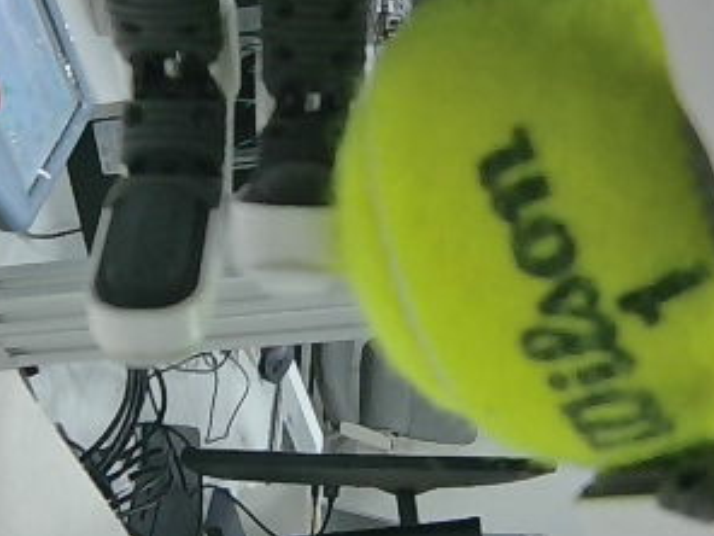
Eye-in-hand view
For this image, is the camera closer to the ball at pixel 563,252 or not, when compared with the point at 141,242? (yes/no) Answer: yes
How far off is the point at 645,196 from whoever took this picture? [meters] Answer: 0.099 m
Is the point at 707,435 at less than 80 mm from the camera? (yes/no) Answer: no
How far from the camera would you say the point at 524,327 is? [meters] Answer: 0.104 m
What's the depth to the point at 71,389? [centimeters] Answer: 97.5 cm
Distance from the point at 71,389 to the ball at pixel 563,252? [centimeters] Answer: 92.1 cm
